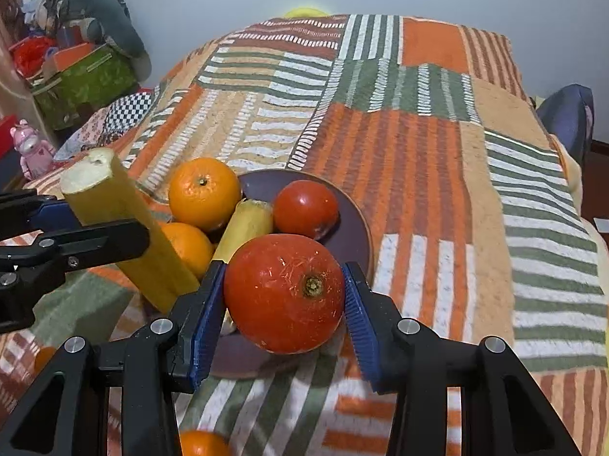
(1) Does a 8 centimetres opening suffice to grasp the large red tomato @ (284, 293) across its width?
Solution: Yes
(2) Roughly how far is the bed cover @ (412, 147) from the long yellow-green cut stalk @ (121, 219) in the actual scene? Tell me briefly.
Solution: Roughly 29.1 centimetres.
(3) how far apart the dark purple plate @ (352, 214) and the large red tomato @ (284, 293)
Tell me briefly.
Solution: Approximately 15.6 centimetres.
